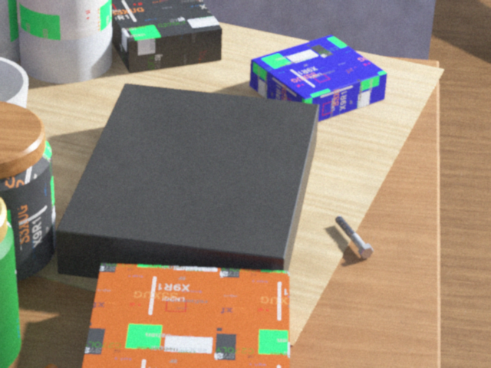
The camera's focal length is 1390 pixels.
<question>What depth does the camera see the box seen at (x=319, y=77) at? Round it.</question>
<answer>~43 inches</answer>
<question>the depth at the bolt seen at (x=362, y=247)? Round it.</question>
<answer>~37 inches</answer>
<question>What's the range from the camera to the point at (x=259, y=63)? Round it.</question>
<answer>~44 inches</answer>
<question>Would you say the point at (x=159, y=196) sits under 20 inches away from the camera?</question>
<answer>No</answer>
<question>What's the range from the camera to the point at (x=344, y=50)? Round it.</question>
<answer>~45 inches</answer>
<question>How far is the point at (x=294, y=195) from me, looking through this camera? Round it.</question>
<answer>~37 inches</answer>
